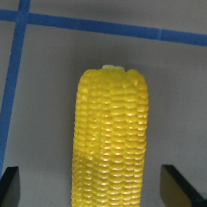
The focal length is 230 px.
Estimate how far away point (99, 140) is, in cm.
14.5
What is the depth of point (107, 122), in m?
0.144
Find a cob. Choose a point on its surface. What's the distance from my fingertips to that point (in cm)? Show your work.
Where the fingertips would meet: at (87, 171), depth ~ 16.0 cm
Cob: at (111, 138), depth ~ 14.3 cm
Ahead = object depth - fingertip depth = 14.3 - 16.0 = -1.7 cm
Right of the fingertips ~ 1.3 cm
Down from the fingertips ~ -2.7 cm
Total distance = sqrt(ahead**2 + right**2 + down**2) = sqrt((-1.7)**2 + 1.3**2 + (-2.7)**2) = 3.4 cm
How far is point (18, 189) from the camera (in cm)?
14.2
